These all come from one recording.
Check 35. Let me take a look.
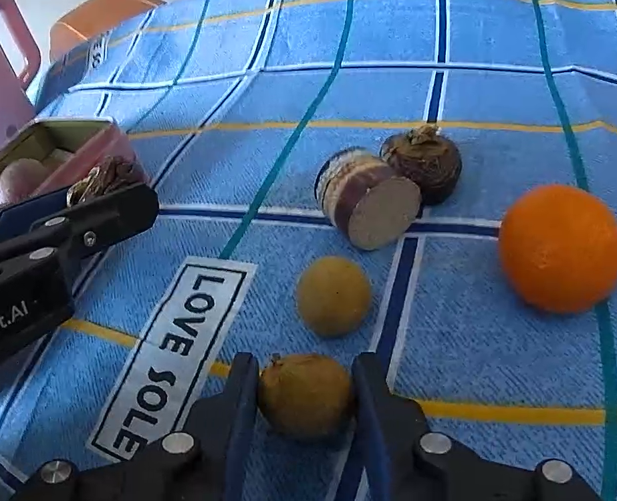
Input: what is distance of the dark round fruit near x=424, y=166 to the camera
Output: approximately 0.166 metres
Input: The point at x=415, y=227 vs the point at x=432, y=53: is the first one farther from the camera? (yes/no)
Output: no
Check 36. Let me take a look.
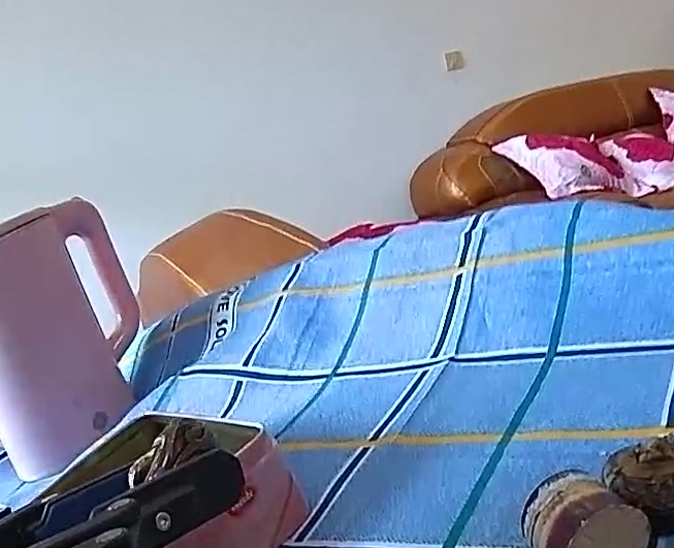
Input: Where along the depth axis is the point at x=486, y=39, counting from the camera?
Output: approximately 2.818 metres
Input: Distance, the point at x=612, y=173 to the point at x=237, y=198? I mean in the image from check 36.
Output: approximately 1.419 metres
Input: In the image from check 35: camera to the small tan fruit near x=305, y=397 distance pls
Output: approximately 0.105 metres
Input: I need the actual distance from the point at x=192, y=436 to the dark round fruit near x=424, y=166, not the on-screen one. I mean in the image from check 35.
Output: approximately 0.137 metres
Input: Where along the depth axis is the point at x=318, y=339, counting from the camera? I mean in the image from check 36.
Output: approximately 0.465 metres
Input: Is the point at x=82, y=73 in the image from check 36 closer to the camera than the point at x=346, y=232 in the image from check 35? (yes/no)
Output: no
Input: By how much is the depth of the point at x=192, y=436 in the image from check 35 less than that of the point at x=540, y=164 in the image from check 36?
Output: 2.203 metres
